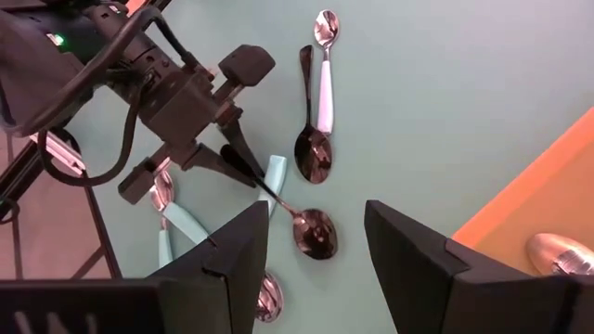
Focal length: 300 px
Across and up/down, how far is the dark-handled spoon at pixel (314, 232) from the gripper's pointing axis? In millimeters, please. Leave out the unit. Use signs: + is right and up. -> (6, -97)
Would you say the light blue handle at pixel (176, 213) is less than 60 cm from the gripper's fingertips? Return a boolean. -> true
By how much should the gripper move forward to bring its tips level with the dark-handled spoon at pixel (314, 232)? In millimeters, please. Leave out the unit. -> 140
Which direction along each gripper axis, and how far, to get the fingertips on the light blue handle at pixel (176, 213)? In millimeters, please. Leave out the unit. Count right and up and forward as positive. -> (-151, -120, 216)
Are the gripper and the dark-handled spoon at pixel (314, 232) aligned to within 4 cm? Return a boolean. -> false
